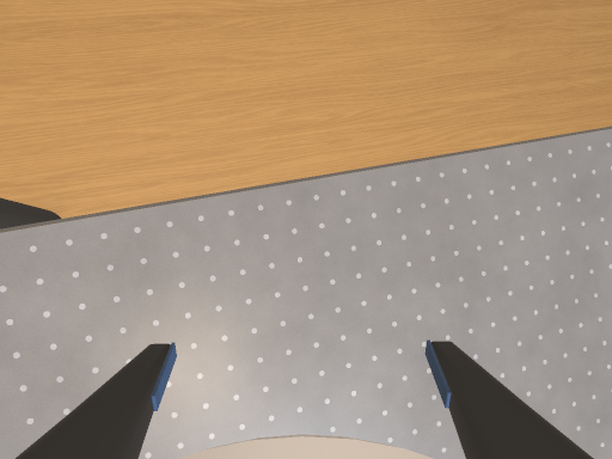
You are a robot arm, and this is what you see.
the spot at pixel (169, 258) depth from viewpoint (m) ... 0.252
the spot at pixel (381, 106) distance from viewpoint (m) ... 1.053
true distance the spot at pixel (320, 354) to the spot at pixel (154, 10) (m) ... 0.884
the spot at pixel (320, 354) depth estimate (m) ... 0.273
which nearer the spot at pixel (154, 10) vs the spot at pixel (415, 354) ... spot at pixel (415, 354)
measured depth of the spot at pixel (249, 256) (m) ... 0.264
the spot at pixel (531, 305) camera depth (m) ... 0.310
